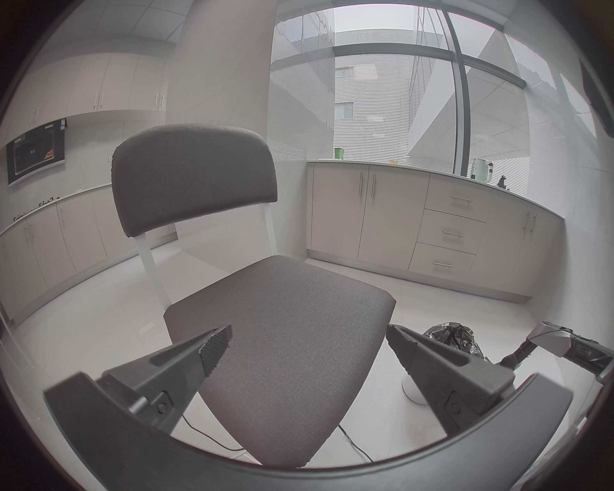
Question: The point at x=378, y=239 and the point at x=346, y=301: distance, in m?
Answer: 0.878

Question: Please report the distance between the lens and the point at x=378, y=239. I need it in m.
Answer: 1.082

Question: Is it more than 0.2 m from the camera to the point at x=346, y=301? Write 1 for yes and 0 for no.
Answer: 1

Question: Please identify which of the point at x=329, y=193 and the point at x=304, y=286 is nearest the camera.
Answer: point at x=304, y=286

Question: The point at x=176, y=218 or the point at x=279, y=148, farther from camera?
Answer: point at x=279, y=148

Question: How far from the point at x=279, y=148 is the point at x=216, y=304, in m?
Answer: 0.769

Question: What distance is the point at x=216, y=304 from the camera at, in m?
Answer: 0.305

